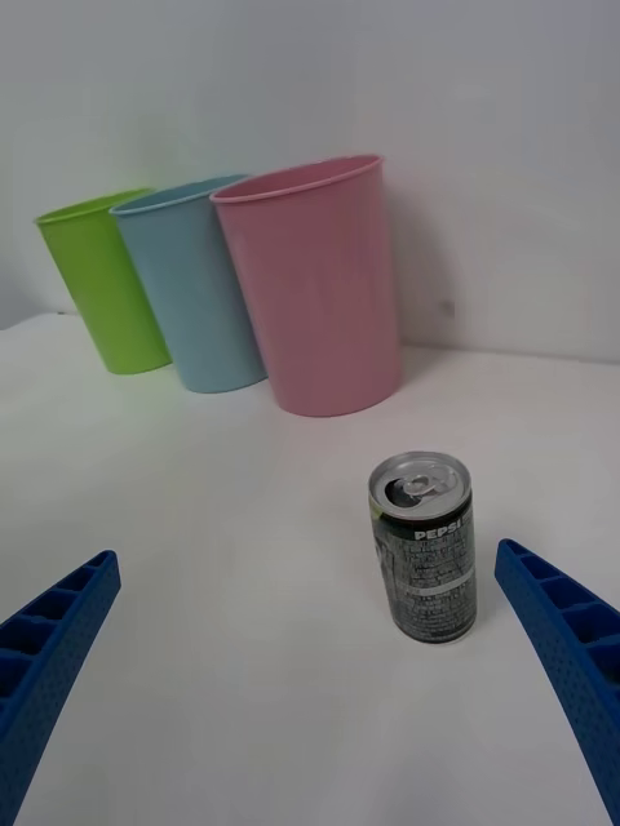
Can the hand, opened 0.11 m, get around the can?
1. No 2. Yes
2
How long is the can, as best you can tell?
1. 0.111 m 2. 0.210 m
1
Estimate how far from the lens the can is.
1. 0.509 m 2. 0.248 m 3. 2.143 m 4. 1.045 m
2
